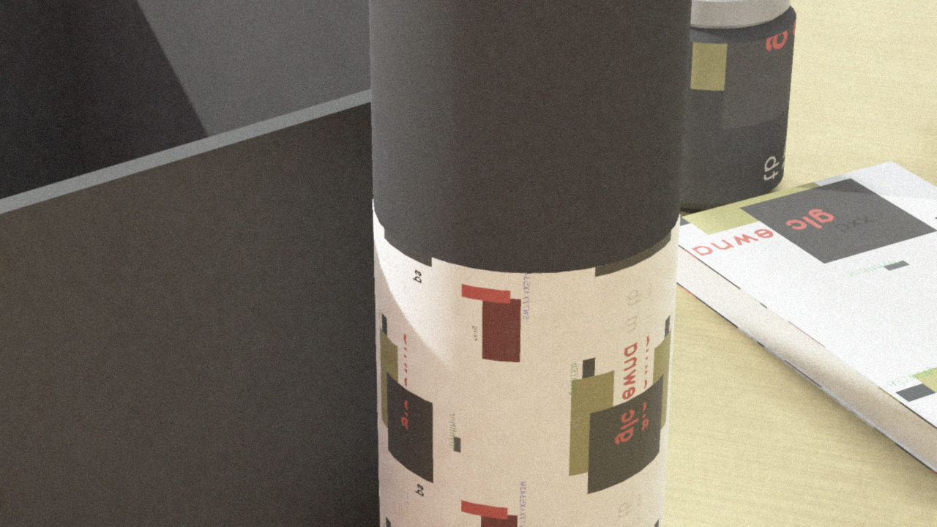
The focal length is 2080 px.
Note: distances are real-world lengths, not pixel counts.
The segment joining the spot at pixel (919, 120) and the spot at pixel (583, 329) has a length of 0.50 m.
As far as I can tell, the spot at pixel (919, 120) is 1.03 m from the camera.
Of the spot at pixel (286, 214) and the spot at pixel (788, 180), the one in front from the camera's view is the spot at pixel (286, 214).
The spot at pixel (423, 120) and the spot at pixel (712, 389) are 0.29 m apart.
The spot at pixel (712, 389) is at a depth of 0.80 m.
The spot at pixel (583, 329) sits 0.57 m from the camera.
